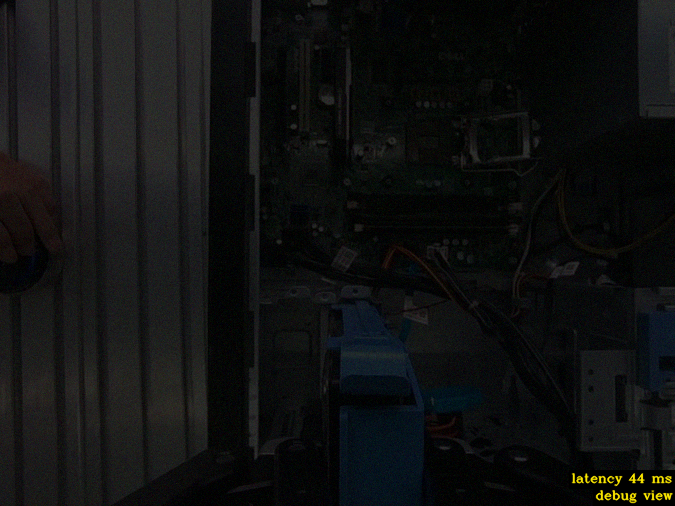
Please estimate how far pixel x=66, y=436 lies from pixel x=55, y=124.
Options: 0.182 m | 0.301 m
0.301 m

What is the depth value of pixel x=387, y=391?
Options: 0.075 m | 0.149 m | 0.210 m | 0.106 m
0.106 m

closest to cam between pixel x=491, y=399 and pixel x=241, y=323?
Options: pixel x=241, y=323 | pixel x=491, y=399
pixel x=241, y=323

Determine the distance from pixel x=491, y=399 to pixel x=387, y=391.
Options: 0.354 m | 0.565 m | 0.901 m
0.354 m

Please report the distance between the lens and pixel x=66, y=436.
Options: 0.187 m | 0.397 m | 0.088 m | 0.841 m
0.397 m

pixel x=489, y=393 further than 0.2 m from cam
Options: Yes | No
Yes

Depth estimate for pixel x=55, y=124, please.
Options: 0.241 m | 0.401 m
0.401 m

